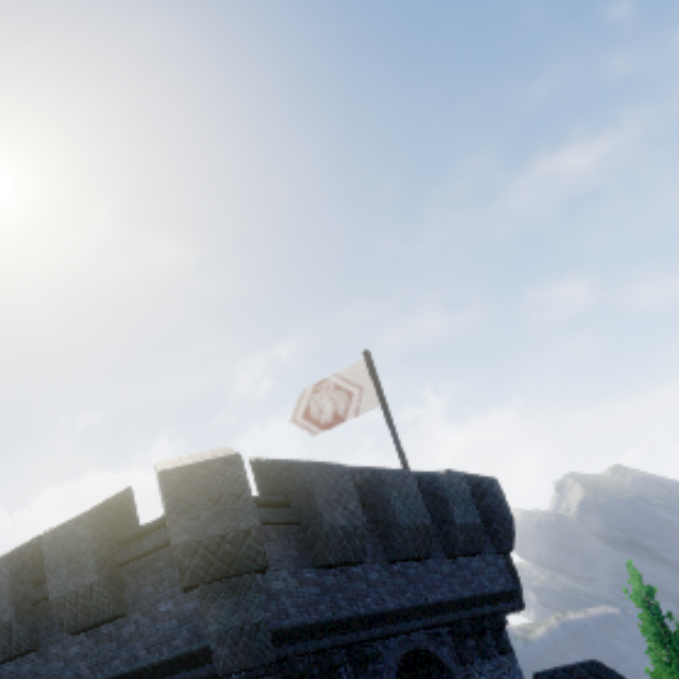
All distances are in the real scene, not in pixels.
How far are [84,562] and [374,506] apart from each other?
596 centimetres

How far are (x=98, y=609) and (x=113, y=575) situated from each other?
59 centimetres

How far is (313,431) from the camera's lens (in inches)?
887

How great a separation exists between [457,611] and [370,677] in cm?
381

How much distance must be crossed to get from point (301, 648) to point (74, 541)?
420cm

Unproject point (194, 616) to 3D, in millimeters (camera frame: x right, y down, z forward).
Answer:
(-2339, 4347, 11778)

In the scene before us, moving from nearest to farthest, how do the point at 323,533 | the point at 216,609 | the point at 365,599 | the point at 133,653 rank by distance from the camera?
the point at 216,609 < the point at 133,653 < the point at 323,533 < the point at 365,599

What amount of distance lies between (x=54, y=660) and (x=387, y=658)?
241 inches

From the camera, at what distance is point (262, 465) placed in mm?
14381

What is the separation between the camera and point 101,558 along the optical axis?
12.6 m

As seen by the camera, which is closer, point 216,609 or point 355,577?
point 216,609

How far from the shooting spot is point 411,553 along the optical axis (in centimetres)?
1586

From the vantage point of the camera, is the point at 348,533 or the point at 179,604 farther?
the point at 348,533

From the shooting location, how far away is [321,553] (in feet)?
43.9

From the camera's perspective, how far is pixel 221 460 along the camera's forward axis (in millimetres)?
12212

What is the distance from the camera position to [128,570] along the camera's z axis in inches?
500

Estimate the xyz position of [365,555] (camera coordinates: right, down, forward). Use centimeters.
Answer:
(31, 400, 1442)

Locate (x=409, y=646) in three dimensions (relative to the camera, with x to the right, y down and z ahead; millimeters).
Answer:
(1171, 6042, 15561)

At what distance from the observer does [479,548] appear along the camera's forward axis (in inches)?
729

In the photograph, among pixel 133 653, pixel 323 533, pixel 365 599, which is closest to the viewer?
pixel 133 653

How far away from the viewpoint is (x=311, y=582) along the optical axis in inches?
521

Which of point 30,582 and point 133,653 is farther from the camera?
point 30,582

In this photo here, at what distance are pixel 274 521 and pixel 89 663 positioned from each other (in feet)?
13.4
